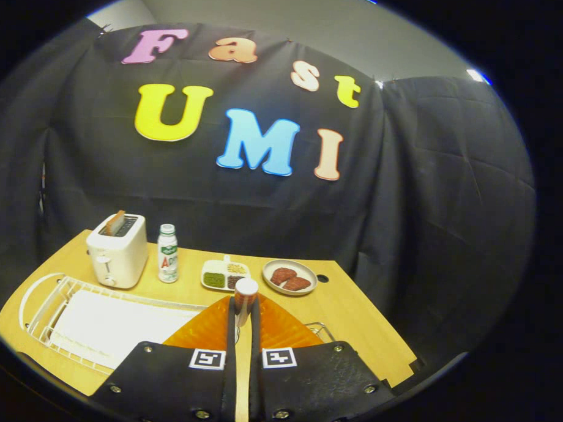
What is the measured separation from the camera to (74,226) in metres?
0.531

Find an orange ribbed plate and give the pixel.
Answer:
(204,331)

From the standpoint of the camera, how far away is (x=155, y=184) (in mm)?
683

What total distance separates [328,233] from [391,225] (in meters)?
0.367

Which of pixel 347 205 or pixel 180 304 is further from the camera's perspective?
pixel 347 205

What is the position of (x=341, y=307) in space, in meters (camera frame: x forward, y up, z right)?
(0.507, -0.318, 0.188)

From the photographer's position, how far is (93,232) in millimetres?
322

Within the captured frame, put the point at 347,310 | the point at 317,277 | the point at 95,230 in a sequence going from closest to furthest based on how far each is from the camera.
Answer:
the point at 95,230, the point at 347,310, the point at 317,277

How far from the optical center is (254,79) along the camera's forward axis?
0.743 m

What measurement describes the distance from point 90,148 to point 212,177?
0.578 meters

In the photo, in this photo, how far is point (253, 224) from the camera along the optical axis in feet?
2.962

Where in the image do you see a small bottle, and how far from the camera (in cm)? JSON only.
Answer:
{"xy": [167, 254], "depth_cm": 41.5}

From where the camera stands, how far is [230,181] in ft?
2.679

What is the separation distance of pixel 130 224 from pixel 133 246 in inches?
3.58

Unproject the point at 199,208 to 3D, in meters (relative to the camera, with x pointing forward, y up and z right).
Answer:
(0.787, 0.012, -0.339)

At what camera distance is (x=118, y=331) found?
0.226 m

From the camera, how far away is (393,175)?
1015 mm

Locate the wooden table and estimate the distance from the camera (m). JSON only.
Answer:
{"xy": [357, 333], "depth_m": 0.398}

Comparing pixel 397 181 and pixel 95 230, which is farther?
pixel 397 181

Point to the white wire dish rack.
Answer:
[51, 299]

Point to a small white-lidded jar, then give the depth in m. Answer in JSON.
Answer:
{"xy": [246, 293], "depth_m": 0.109}

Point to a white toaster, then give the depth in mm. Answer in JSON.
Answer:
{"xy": [117, 251], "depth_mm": 319}

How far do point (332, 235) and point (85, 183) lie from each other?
4.183 ft
